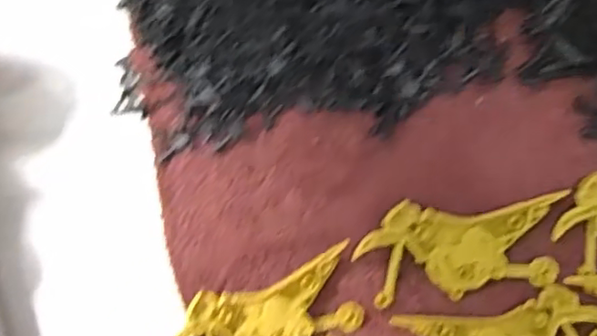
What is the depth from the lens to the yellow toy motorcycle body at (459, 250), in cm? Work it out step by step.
Edge pixels: (351, 258), (569, 191)
Physical span across the view ≈ 11.6 cm
Span in pixels = √((569 − 351)² + (258 − 191)²) = 228 px
Focal length ≈ 630 px
Depth = focal length × physical span ÷ span in pixels = 630 × 11.6 ÷ 228 = 32.1 cm
